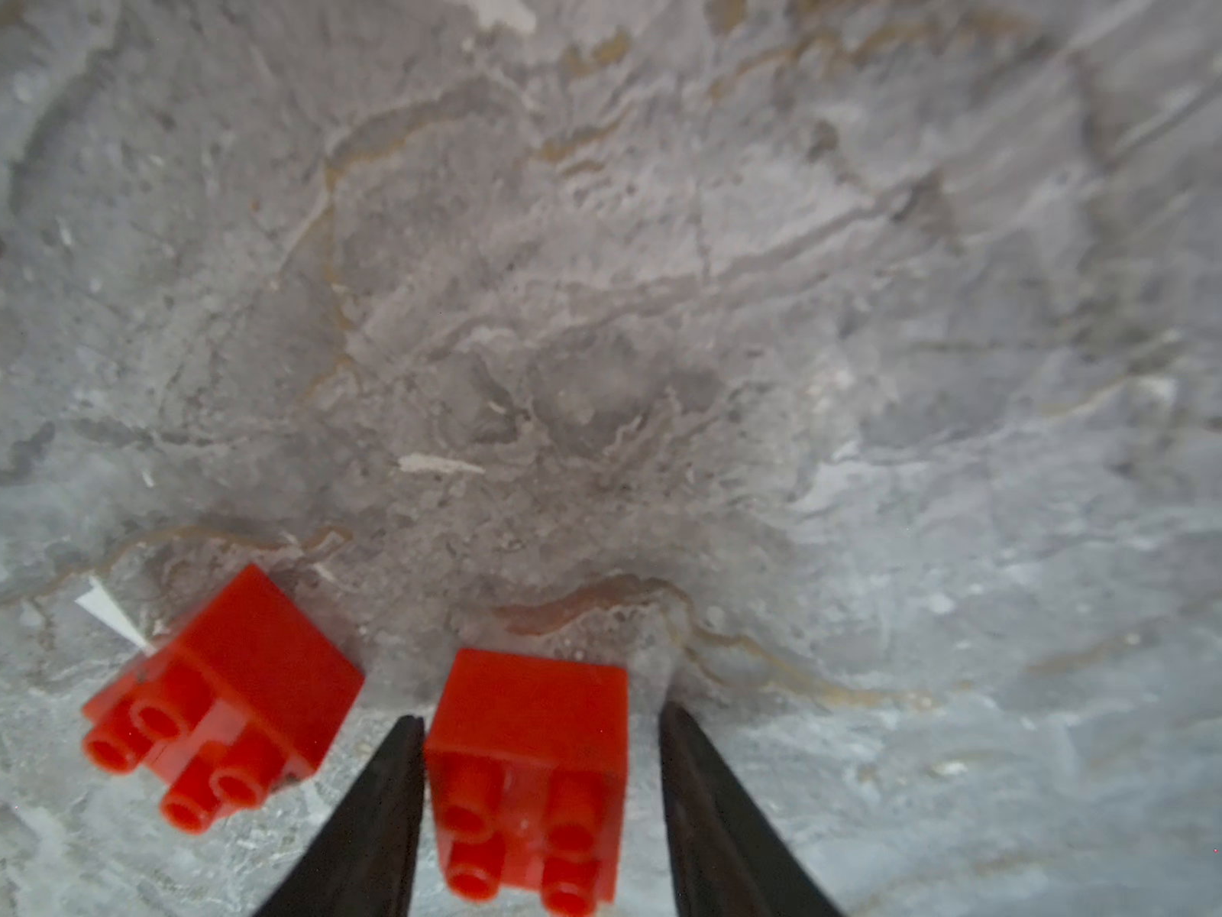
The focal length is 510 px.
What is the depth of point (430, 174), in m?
0.07
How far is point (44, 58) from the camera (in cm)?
6.6
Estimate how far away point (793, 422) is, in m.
0.07
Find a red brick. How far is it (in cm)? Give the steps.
Position in the image: (526, 763)
Endpoints: (428, 773), (624, 795)
Apparent span = √((624 − 428)² + (795 − 773)²) = 197 px
Actual span ≈ 3.1 cm
Distance from the camera = focal length × actual span ÷ apparent span = 510 × 3.1 ÷ 197 = 8.0 cm
